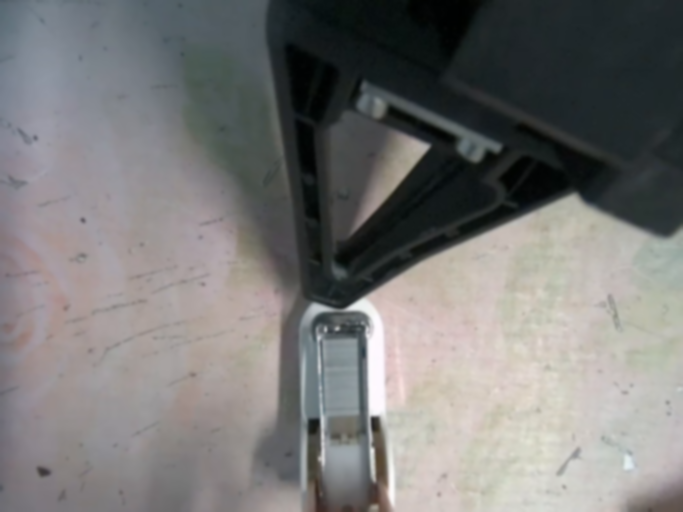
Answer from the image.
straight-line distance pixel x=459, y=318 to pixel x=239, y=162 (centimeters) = 9.0
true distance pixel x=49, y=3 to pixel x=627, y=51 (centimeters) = 16.6
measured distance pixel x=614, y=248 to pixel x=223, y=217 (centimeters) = 13.9
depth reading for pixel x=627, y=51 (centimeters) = 5.6
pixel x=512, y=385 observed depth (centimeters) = 14.9
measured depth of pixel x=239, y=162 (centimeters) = 15.0
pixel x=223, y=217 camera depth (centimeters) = 14.8
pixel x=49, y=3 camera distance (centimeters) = 15.2
